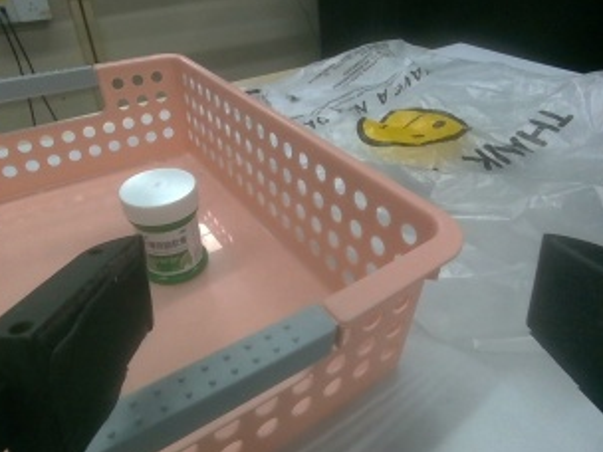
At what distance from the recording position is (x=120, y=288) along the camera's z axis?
0.082 meters

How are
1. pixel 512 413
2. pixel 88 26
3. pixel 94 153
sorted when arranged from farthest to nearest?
pixel 88 26 → pixel 94 153 → pixel 512 413

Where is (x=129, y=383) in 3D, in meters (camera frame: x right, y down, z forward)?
(-0.080, 0.074, 0.200)

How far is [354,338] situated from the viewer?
157 mm

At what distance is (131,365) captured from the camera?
8.14 inches

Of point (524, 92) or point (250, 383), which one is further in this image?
point (524, 92)

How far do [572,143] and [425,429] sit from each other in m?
0.301

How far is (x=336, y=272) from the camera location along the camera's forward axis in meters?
0.232

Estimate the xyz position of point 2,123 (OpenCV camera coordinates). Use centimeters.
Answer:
(-90.0, -30.8, 127.6)

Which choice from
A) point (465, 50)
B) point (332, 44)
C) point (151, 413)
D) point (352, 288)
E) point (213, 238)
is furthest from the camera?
point (332, 44)

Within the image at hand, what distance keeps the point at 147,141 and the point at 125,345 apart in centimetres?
30.2

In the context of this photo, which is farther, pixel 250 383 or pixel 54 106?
pixel 54 106

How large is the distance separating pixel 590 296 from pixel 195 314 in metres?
0.193

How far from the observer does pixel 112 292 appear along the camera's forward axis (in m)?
0.078

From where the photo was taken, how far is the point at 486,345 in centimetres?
21.8

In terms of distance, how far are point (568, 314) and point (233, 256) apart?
0.207 metres

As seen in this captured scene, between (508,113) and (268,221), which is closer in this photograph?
(268,221)

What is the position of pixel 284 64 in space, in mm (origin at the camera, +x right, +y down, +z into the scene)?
(-74, -701, 1865)

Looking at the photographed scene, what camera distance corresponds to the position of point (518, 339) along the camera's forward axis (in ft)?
0.724

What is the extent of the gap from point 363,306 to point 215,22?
1683 millimetres

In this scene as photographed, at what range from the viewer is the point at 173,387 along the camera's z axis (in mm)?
105

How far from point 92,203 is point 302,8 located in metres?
1.724

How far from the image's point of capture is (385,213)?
0.605 feet
